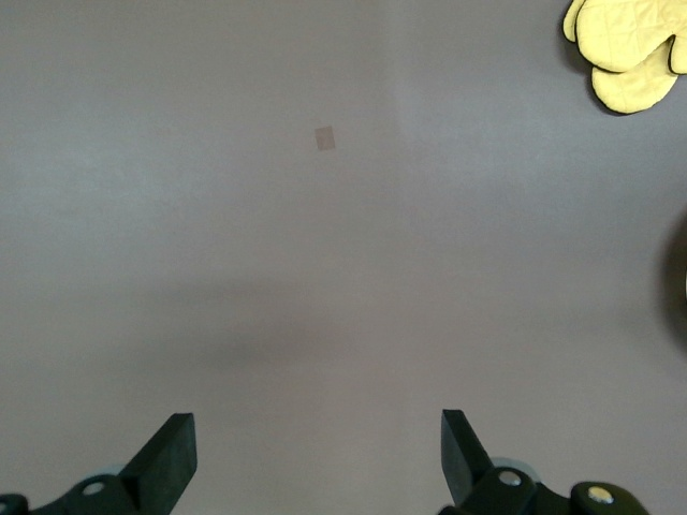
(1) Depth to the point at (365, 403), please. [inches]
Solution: 24.0
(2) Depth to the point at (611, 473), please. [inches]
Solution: 23.8
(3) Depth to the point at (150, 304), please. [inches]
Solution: 23.9
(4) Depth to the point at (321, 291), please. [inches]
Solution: 23.1
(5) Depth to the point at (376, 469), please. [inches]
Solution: 24.6
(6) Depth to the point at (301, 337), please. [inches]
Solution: 23.6
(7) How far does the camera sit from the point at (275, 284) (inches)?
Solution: 23.3
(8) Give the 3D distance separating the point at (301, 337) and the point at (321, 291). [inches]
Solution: 2.9
